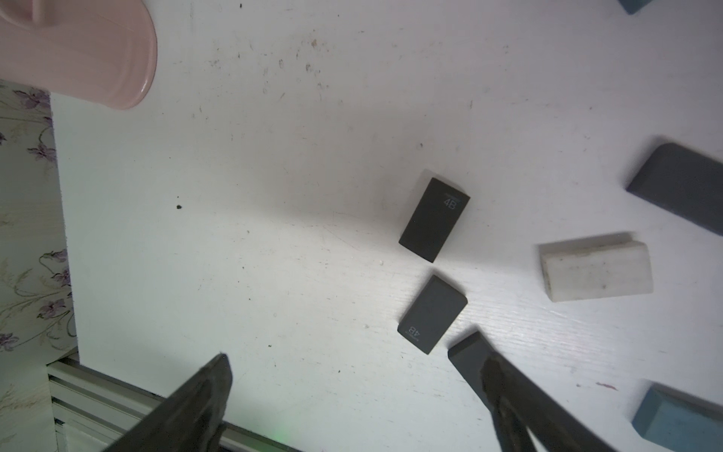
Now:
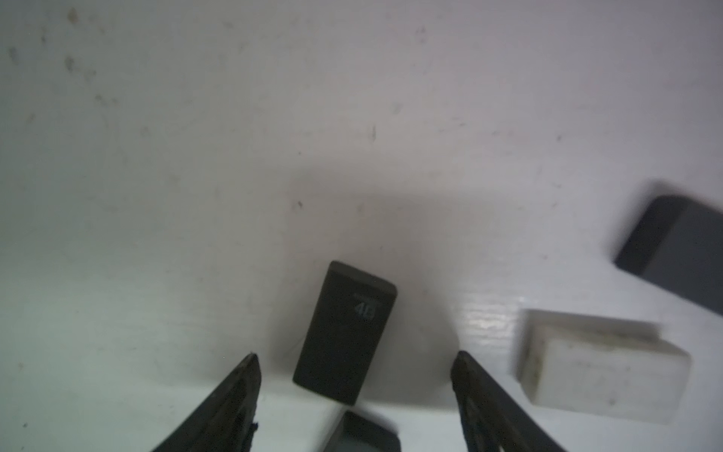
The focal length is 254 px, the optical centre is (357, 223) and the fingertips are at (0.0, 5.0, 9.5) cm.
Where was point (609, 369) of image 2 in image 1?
[592, 266]
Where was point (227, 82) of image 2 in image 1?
[389, 76]
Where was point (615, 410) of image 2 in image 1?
[608, 291]
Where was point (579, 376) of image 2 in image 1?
[574, 276]
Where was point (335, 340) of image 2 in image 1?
[429, 219]
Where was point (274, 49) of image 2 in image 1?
[418, 58]
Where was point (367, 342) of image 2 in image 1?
[448, 222]
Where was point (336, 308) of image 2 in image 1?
[432, 199]
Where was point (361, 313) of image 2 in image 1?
[447, 205]
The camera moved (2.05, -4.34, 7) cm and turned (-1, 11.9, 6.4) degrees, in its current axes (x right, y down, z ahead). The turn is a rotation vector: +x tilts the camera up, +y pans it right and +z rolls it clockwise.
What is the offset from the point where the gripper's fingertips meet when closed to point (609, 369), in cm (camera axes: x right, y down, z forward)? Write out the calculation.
Same point in image 1: (592, 266)
Lens distortion: small
Corrected for the turn = (592, 266) rotated by (1, -11.9, -6.4) degrees = (511, 236)
Disparity in y = 236 - 369 = -133 px
Pixels from centre = 236 - 223 = 13 px
Depth = (focal length * move down - pixels from centre * move ahead) / disparity = (254 * (-4.34) - 13 * 7) / (-133) = (-1102.36 - 91) / (-133) = -1193.36 / (-133) = 9.0 cm
Right of the camera: about 8.9 cm
Down from the camera: about 4.8 cm
Offset = (right, down, depth) - fingertips = (8.9, 4.8, 9.0) - (0.0, 5.0, 9.5) = (8.9, -0.2, -0.5) cm
Between the fingers? no
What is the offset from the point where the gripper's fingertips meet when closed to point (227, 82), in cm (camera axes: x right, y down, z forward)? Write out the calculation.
Same point in image 1: (389, 76)
Lens distortion: small
Corrected for the turn = (389, 76) rotated by (1, -11.9, -6.4) degrees = (319, 70)
Disparity in x = 319 - 227 = 92 px
Pixels from centre = 319 - 357 = -38 px
Depth = (focal length * move right - pixels from centre * move ahead) / disparity = (254 * 2.05 - (-38) * 7) / 92 = (520.7 - (-266)) / 92 = 786.7 / 92 = 8.6 cm
Right of the camera: about -4.4 cm
Down from the camera: about -4.4 cm
Offset = (right, down, depth) - fingertips = (-4.4, -4.4, 8.6) - (0.0, 5.0, 9.5) = (-4.4, -9.4, -0.9) cm
Between the fingers? no
